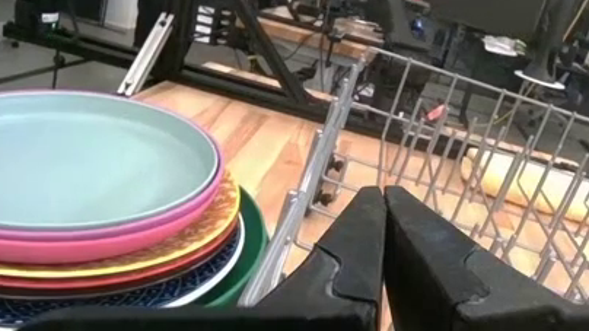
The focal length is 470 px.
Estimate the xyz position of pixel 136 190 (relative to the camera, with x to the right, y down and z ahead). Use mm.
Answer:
(-103, 15, 330)

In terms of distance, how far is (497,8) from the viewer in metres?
4.10

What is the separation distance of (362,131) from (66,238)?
22.24 inches

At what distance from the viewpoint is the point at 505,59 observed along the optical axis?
4.17m

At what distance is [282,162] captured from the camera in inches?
23.66

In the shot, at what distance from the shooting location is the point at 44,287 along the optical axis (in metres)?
0.26

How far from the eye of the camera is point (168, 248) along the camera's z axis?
0.29 meters

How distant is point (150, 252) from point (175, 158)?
0.10 metres

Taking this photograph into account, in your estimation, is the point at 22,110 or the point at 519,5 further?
the point at 519,5

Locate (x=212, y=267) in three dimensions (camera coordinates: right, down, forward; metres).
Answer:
(-0.050, 0.063, 0.314)

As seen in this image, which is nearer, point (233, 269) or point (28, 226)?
point (28, 226)

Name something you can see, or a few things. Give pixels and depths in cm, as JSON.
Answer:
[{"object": "pale blue plate", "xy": [40, 164], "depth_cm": 33.6}]

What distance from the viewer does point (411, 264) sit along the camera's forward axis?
0.252 feet

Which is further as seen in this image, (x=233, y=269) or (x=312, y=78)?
(x=312, y=78)

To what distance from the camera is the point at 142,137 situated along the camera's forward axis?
392 millimetres

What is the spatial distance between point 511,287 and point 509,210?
59.4 centimetres

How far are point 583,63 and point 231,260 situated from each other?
4.52m

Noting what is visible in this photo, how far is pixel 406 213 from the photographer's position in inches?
3.48
